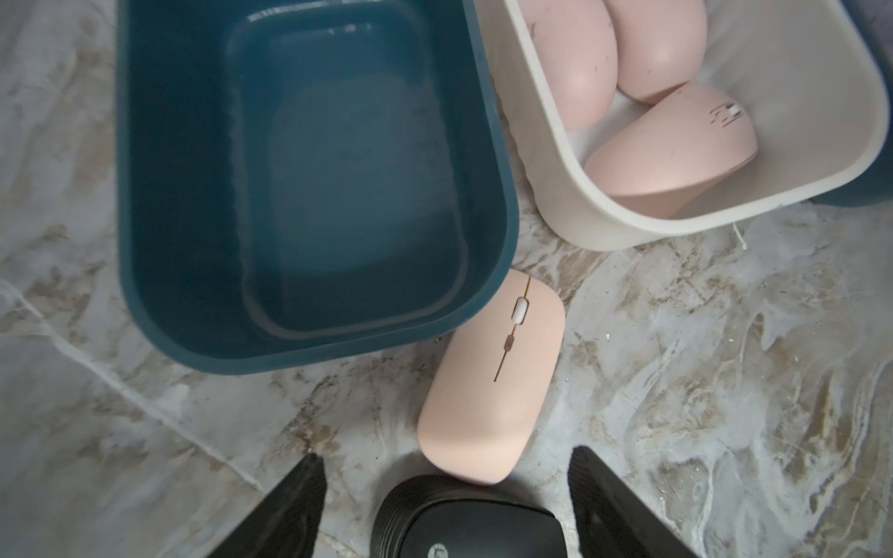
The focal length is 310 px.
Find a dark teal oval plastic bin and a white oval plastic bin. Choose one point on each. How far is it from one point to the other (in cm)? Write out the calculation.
Dark teal oval plastic bin: at (317, 202), depth ~ 19.3 cm
White oval plastic bin: at (789, 59), depth ~ 16.7 cm
Difference across the image ~ 27.1 cm
Depth difference = 19.3 - 16.7 = 2.6 cm
Straight-line distance = sqrt(difference across the image**2 + depth difference**2) = sqrt(27.1**2 + 2.6**2) = 27.2 cm
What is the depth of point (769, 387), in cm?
18.4
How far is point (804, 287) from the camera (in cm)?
19.5
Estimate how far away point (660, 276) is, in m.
0.194
